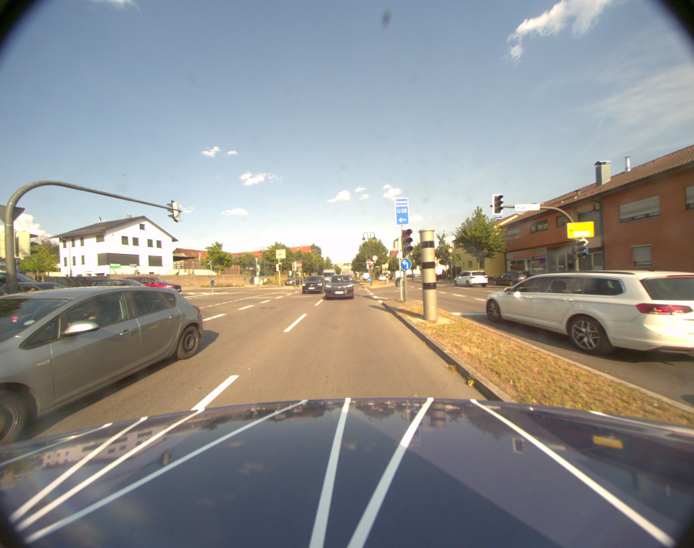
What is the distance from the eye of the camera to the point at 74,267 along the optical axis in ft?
128

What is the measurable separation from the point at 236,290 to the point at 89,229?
31799mm

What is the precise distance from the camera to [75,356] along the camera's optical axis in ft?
9.12

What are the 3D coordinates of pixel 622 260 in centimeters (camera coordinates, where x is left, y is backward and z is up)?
(-1959, -1744, 118)

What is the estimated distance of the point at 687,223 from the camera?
1390 cm

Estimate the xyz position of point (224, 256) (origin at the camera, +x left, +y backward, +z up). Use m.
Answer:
(18.28, -35.91, 3.03)

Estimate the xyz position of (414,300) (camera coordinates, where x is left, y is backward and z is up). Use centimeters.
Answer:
(-404, -1495, -143)

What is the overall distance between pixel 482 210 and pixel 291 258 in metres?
33.3

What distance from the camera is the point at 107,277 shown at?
1297 inches

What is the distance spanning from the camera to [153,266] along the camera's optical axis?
4273 cm

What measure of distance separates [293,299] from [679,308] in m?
16.5

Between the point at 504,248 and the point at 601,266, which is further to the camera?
the point at 504,248

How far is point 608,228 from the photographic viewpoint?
18257 mm

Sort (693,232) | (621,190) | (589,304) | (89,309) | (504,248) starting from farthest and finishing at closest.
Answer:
1. (504,248)
2. (621,190)
3. (693,232)
4. (589,304)
5. (89,309)

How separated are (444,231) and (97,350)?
40.3 meters

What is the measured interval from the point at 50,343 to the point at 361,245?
4163 cm

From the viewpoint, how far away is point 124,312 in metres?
3.64

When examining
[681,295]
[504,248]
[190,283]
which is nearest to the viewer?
[681,295]

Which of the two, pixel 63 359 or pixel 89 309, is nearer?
pixel 63 359

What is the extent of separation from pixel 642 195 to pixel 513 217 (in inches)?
733

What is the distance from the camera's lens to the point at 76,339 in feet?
9.08

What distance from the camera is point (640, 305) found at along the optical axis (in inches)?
143

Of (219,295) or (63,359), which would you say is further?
(219,295)
